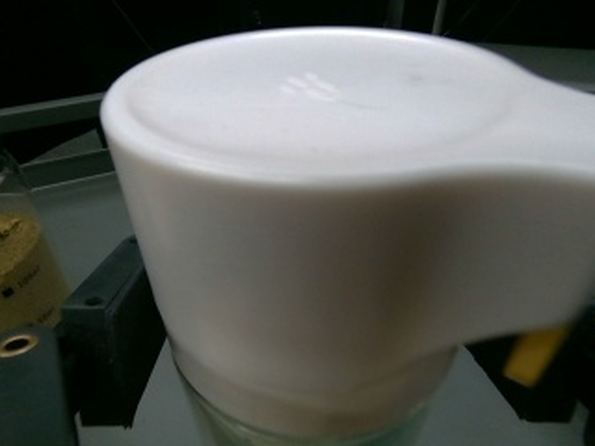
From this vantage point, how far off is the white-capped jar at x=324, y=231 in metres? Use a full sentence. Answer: The photo places the white-capped jar at x=324, y=231 at a depth of 0.048 m.
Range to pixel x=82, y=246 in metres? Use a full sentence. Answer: The camera sees pixel x=82, y=246 at a depth of 0.263 m.
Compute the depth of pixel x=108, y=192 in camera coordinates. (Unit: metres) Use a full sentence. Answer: The range from the camera to pixel x=108, y=192 is 0.310 m.
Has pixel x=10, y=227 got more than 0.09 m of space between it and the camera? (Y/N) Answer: Y
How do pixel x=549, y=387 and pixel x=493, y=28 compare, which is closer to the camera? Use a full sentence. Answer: Of pixel x=493, y=28 and pixel x=549, y=387, the one nearer the lens is pixel x=549, y=387.
